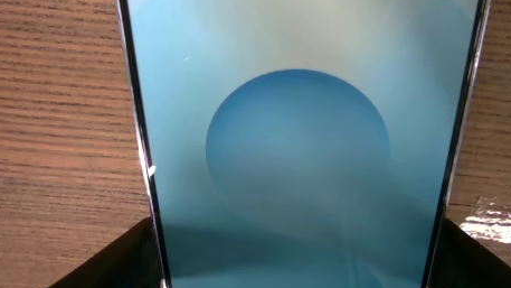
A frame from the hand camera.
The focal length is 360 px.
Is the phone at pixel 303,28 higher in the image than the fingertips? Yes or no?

Yes.

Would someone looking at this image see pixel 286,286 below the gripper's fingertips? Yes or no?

Yes.

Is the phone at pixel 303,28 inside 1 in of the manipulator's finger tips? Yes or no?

No.

